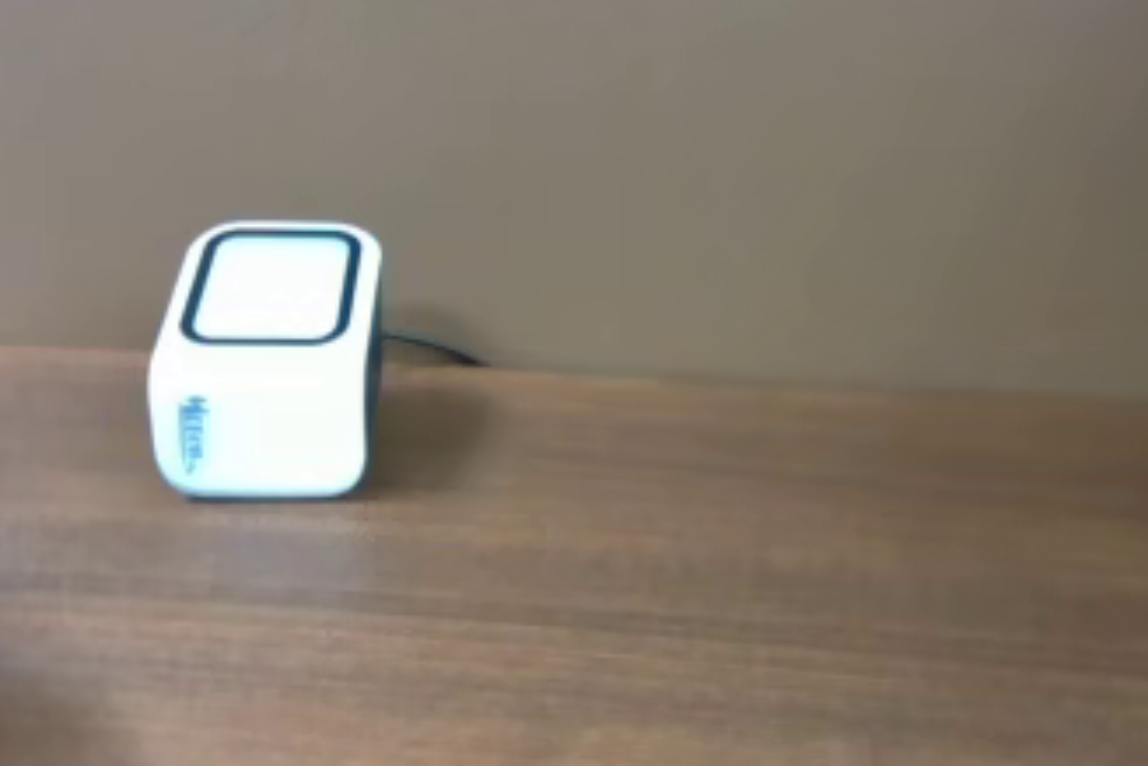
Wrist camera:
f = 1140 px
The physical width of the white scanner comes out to 92 mm.
